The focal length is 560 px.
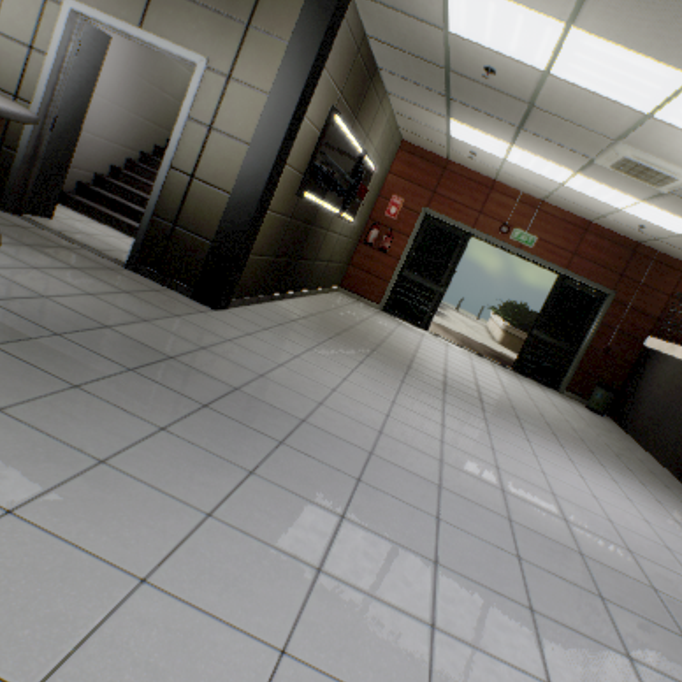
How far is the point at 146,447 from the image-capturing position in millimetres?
2647

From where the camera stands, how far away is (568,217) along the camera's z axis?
1072 centimetres

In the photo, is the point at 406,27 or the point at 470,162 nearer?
the point at 406,27

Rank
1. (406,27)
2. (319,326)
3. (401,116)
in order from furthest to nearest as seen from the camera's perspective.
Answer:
(401,116) > (319,326) > (406,27)

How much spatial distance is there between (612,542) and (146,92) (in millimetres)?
8395

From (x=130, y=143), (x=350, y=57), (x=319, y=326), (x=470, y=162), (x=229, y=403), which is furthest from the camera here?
(x=470, y=162)

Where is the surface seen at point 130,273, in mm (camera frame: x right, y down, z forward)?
(-2069, -671, 5742)

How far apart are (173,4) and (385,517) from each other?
16.9 feet

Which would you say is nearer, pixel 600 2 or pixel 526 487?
pixel 600 2

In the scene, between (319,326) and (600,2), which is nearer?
(600,2)

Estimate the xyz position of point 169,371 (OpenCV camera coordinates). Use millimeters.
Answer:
(-1078, 198, 3653)

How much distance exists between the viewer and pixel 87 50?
600 centimetres

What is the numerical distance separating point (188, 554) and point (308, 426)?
5.66 feet

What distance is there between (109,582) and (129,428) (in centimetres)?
107

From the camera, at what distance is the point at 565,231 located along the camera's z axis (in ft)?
35.3

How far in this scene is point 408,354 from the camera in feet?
26.3

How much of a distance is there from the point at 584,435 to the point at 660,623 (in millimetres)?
4996

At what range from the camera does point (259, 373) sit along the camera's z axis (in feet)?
14.3

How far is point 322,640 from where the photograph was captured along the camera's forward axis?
190cm

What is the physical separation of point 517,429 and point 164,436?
453cm

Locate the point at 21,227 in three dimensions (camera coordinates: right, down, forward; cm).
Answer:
(-308, -110, 568)

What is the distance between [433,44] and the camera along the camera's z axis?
18.5ft

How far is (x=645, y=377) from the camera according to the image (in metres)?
10.2
